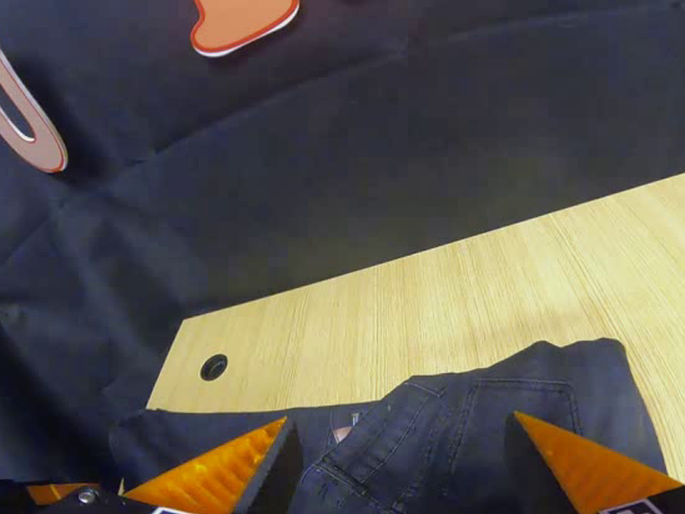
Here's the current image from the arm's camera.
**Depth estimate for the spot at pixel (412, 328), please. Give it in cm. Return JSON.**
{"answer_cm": 48.7}

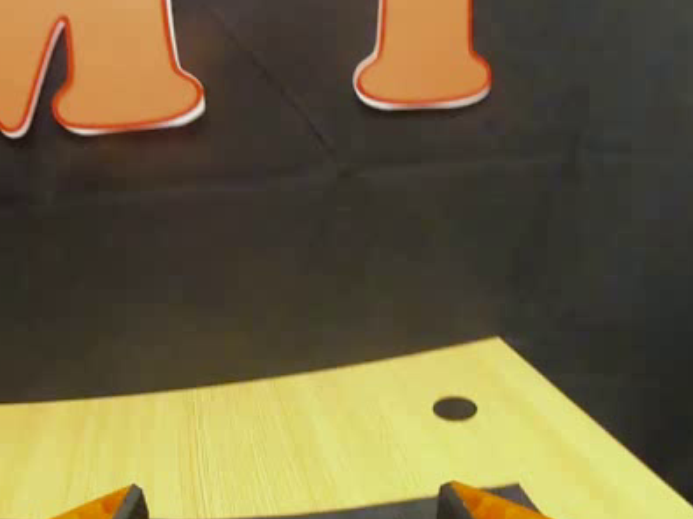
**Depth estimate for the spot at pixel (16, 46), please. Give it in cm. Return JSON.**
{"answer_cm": 45.7}

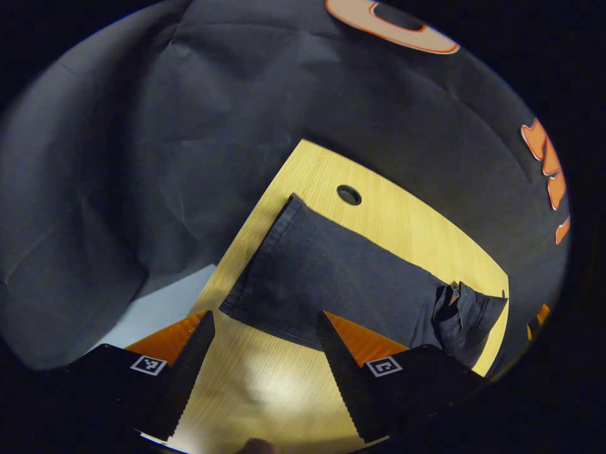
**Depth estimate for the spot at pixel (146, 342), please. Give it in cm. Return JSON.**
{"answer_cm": 6.6}

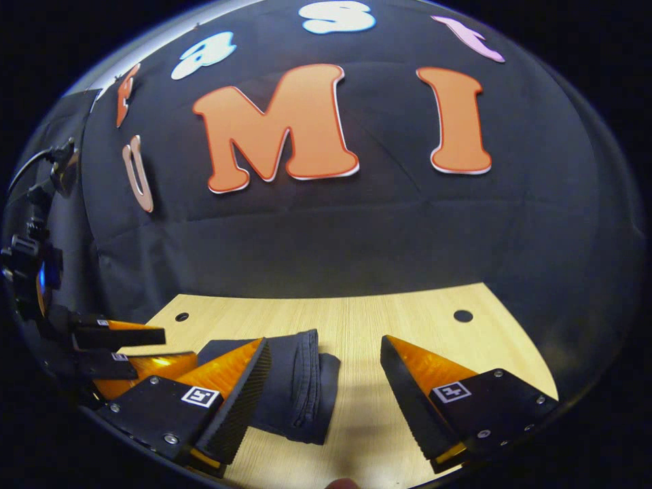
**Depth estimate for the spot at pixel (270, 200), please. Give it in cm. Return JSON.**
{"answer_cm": 49.5}

